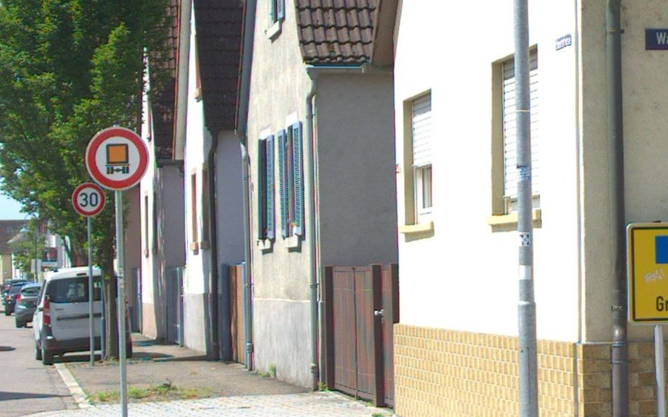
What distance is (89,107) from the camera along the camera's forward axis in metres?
44.9

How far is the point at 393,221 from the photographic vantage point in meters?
31.0

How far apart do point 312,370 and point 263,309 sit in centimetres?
820

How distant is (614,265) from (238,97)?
27.2 meters

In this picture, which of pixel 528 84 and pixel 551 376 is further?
pixel 528 84

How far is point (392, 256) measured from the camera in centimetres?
3102

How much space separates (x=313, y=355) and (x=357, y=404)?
5643mm

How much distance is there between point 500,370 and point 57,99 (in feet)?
85.1

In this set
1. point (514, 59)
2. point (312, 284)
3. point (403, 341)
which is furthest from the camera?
point (312, 284)

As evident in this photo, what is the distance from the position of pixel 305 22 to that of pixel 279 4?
11.6 ft

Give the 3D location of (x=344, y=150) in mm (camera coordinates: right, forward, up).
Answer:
(128, 30960, 733)

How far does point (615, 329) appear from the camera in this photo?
17340mm

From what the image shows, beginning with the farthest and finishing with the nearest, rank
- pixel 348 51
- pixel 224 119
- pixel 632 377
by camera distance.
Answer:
pixel 224 119
pixel 348 51
pixel 632 377

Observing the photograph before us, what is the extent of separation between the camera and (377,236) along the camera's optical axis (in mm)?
30975

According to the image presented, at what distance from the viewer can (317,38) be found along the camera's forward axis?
107ft

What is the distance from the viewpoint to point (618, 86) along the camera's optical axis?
17.4 metres

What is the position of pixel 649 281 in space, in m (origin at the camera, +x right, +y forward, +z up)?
(2.21, 17.17, -0.51)

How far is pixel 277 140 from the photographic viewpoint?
3771 cm

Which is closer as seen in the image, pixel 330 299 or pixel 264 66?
pixel 330 299

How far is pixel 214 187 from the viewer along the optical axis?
49265mm

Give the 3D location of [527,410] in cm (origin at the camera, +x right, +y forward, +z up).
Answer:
(156, 1976, -162)

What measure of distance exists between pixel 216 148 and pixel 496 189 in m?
28.0

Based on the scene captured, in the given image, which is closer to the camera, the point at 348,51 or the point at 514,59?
the point at 514,59
